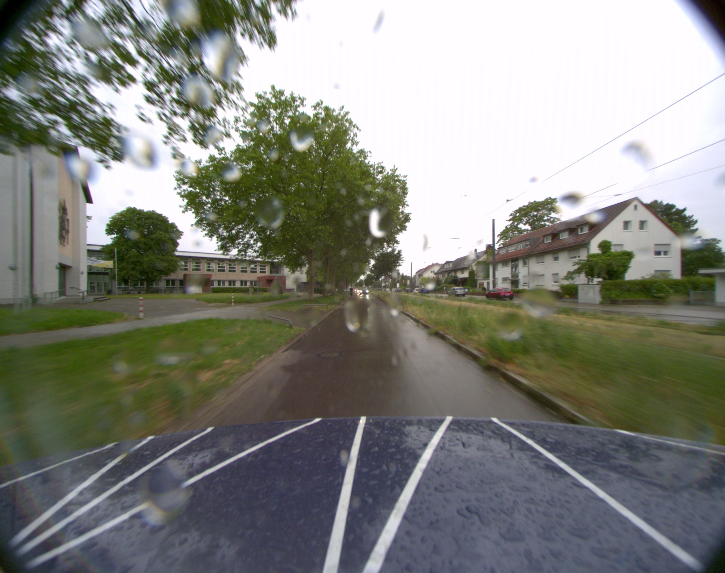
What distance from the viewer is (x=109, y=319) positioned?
1083 centimetres

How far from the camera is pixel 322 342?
7939 mm

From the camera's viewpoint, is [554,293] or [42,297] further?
[554,293]

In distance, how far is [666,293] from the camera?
1925 cm

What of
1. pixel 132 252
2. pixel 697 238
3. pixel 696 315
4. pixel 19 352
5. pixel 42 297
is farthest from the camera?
pixel 697 238

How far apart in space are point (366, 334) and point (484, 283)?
53.0 metres

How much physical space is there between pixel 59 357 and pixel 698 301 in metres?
34.4

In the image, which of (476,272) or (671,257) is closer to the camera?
(671,257)

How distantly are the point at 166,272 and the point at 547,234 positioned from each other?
6339cm

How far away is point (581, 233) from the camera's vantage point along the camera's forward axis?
3015cm

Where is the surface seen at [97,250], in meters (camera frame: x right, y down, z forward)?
(-48.76, -7.08, 46.59)

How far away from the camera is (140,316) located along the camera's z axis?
13394mm

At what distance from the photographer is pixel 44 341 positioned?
22.7ft

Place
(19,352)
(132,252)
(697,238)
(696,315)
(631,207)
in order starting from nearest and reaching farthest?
1. (19,352)
2. (696,315)
3. (631,207)
4. (132,252)
5. (697,238)

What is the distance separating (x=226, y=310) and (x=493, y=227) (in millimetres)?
36272

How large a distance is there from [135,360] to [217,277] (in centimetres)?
6124

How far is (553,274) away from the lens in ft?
108

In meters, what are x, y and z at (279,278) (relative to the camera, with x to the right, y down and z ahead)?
(-17.19, -2.27, 51.67)

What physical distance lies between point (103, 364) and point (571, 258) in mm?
39635

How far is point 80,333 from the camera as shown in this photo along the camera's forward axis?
8483 mm

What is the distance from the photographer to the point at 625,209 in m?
27.2

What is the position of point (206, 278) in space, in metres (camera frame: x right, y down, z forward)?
(-32.25, -2.15, 52.03)
